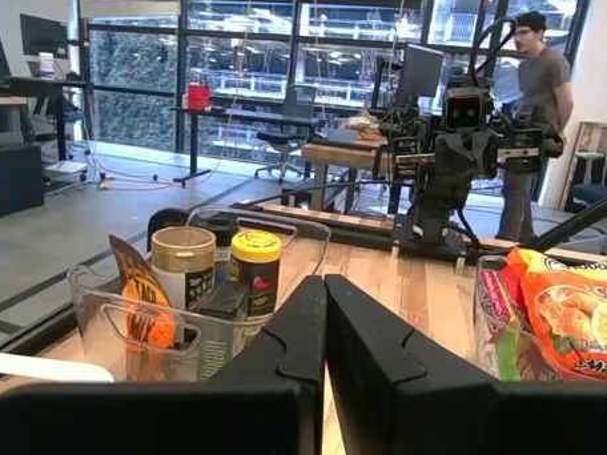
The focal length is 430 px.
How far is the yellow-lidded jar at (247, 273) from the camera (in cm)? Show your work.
Real size ≈ 4.4 cm
Edge pixels: (231, 272), (277, 276)
Apparent size = √((277 − 231)² + (276 − 272)²) = 46 px
Distance = focal length × real size ÷ apparent size = 430 × 4.4 ÷ 46 = 41.1 cm
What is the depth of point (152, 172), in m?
4.853
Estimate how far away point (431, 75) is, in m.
2.959
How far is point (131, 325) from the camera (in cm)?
34.1
